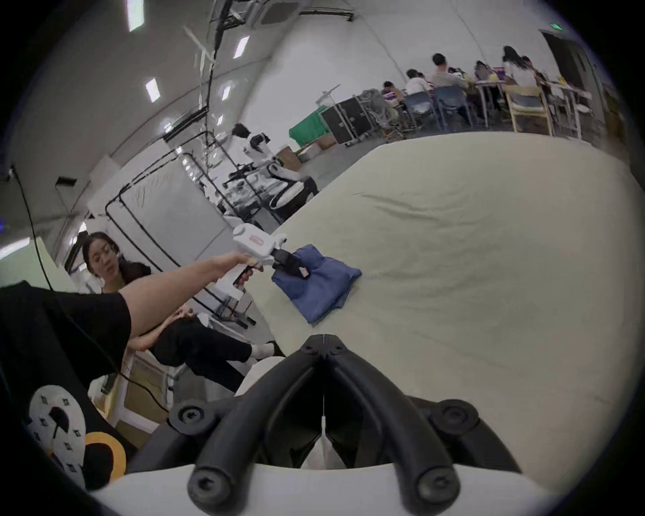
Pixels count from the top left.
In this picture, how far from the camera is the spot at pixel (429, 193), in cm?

about 57.8 centimetres

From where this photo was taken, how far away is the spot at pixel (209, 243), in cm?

about 170.2 centimetres

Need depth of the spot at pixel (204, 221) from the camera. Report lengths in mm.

about 1646 millimetres

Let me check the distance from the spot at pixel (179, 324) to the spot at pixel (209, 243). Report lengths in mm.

about 1288 millimetres

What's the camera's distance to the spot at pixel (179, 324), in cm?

about 61.2 centimetres

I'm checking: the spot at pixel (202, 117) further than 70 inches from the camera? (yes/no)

yes

